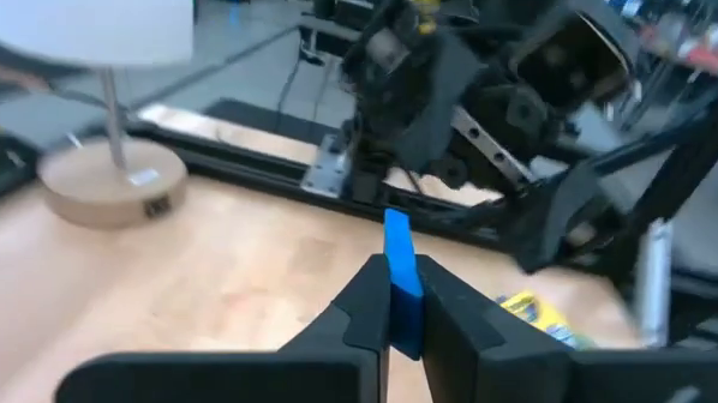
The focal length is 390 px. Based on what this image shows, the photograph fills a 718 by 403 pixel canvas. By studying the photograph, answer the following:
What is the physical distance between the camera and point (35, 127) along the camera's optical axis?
6.901 ft

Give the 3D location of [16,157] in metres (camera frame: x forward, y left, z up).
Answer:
(0.446, 0.390, 0.050)

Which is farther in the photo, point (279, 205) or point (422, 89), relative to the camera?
point (279, 205)

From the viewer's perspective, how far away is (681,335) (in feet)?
1.828

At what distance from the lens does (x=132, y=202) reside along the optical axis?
0.407 meters

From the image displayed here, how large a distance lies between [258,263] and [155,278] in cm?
9.8

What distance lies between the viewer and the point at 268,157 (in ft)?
1.876

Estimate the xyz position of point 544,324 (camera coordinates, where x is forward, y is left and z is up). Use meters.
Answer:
(0.388, -0.189, -0.125)

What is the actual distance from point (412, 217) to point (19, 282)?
0.410 metres

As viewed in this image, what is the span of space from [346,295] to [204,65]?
12.006 ft

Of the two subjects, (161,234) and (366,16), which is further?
(366,16)

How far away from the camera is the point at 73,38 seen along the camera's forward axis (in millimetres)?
316

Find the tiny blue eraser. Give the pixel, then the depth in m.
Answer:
(399, 272), 0.094 m

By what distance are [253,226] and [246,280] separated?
87 mm

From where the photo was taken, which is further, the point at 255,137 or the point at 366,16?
the point at 366,16

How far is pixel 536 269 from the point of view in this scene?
0.158m

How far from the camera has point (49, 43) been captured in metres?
0.313

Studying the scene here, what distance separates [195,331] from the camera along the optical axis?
331 mm
